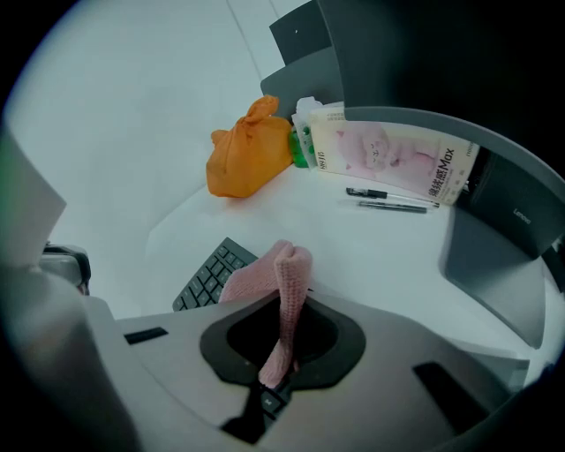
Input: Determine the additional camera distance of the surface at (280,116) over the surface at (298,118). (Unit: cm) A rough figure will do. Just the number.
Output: 9
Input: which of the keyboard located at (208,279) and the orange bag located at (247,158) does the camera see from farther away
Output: orange bag
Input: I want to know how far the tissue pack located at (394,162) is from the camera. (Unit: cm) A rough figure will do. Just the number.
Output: 16
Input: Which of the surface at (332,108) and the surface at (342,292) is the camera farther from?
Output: surface at (332,108)
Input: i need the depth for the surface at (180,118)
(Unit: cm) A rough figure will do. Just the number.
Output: 36
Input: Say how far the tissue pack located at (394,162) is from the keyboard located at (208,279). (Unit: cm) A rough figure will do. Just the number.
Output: 31
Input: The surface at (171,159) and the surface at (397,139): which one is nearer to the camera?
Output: surface at (397,139)
